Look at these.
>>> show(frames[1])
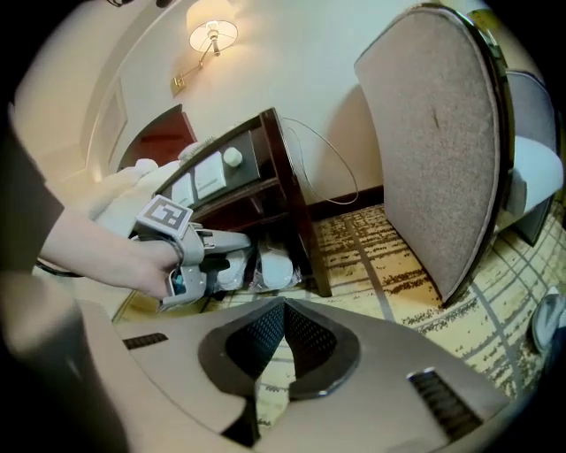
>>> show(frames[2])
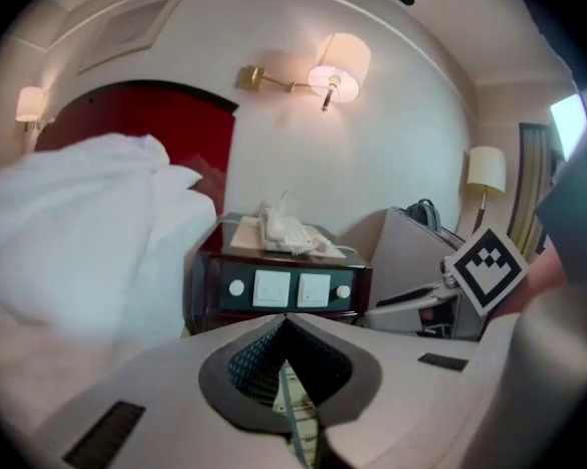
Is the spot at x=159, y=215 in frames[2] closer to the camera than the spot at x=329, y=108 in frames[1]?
Yes

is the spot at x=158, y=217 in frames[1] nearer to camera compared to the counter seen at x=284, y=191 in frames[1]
Yes

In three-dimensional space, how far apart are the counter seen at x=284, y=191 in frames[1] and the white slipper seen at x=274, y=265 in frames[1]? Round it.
Around 0.22 m

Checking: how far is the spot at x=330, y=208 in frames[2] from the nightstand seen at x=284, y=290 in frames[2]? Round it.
Around 0.61 m

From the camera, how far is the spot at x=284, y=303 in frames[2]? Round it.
Around 0.37 m

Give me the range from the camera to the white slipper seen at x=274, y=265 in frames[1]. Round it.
Around 0.38 m

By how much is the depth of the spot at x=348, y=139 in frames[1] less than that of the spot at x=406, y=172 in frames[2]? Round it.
0.33 m

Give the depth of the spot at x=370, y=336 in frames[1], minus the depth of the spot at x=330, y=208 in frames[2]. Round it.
-0.82 m

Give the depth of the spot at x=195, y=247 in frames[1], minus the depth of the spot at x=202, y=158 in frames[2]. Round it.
-0.43 m

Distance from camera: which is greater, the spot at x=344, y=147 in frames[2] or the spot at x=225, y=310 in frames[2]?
The spot at x=344, y=147 in frames[2]

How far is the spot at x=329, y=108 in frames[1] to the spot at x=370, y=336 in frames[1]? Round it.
Around 0.81 m

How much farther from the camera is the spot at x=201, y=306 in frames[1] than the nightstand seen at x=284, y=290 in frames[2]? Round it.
0.13 m

